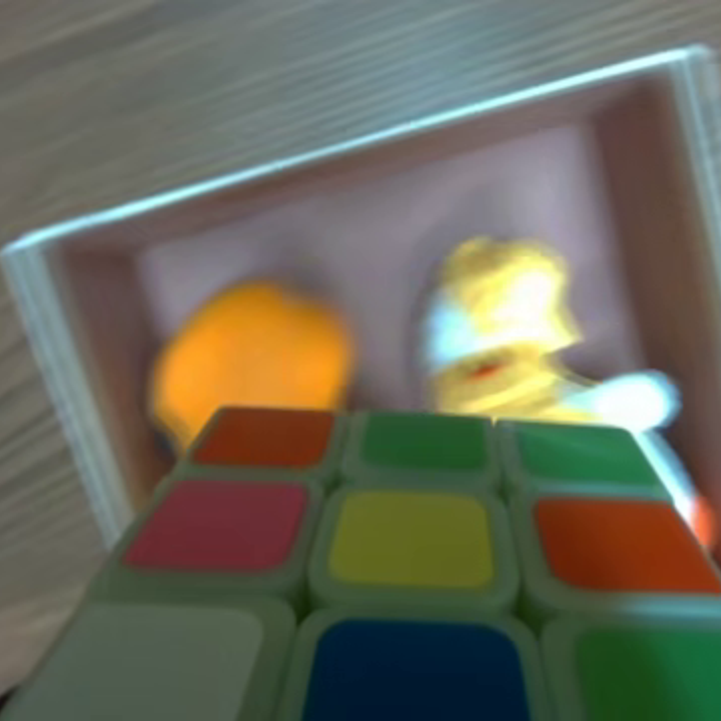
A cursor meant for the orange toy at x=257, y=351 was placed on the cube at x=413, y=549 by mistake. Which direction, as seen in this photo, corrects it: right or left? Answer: Left.
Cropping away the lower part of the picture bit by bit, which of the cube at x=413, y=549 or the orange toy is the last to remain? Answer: The orange toy.
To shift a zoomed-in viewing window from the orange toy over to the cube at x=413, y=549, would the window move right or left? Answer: Right.
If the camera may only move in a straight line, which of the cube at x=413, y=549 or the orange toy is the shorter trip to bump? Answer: The cube.
